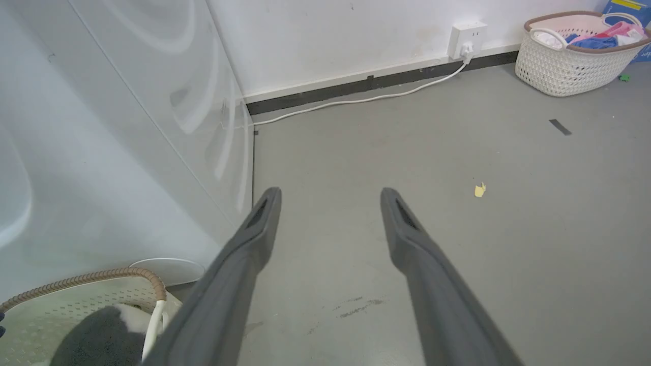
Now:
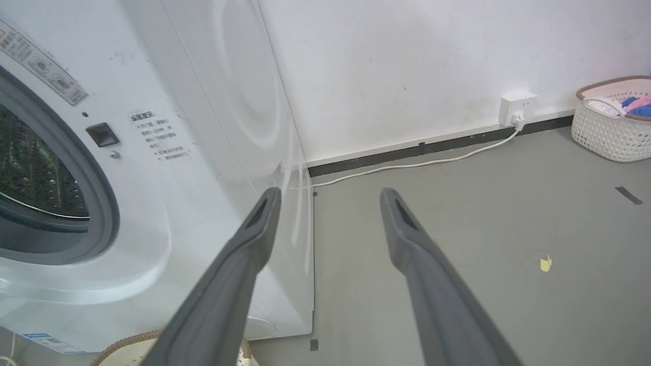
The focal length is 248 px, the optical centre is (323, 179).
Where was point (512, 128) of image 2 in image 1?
[460, 61]
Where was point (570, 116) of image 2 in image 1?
[516, 51]
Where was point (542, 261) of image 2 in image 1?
[477, 188]
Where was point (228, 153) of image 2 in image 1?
[79, 35]
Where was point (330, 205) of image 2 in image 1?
[273, 144]
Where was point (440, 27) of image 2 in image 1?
out of view
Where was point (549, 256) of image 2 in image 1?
[483, 183]
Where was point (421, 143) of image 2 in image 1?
[370, 76]
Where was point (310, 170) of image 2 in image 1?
[249, 106]
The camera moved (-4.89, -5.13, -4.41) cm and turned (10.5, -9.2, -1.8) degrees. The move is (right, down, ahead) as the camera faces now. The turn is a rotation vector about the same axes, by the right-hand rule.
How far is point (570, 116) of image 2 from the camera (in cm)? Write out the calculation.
Match in image 1: (516, 51)
Lens distortion: too large to triangulate
Depth by eye ≈ 79.6 cm
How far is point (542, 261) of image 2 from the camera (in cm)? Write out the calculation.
Match in image 1: (477, 188)
Lens distortion: too large to triangulate
Depth by eye ≈ 51.1 cm
